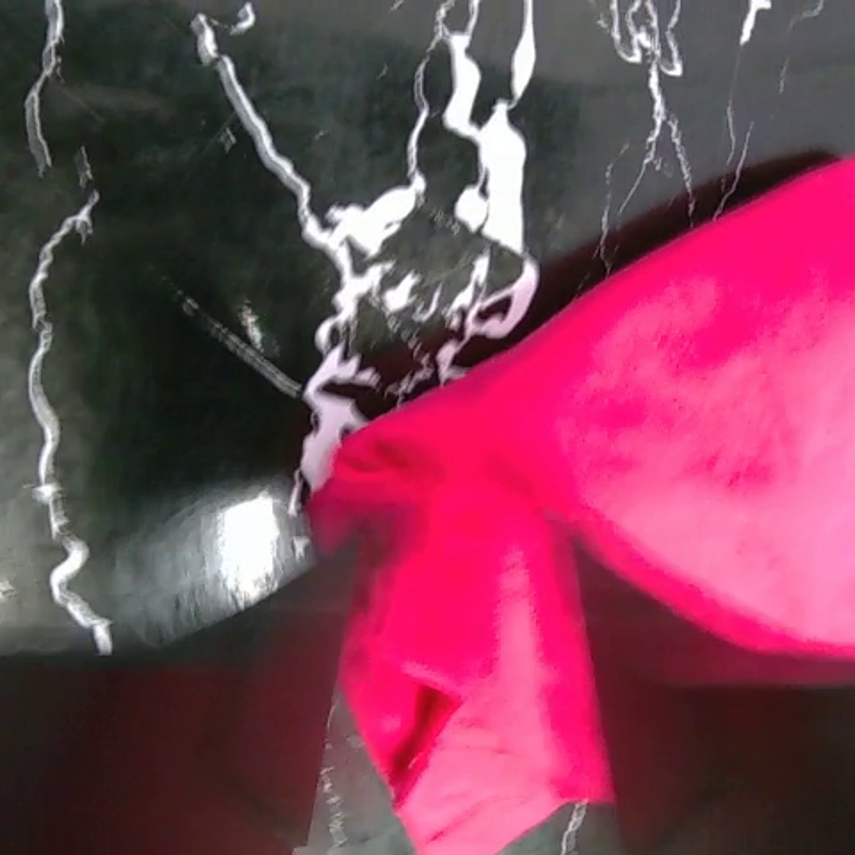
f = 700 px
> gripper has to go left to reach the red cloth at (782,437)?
No.
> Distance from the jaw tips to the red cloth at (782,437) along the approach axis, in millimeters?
About 30 mm, forward only.
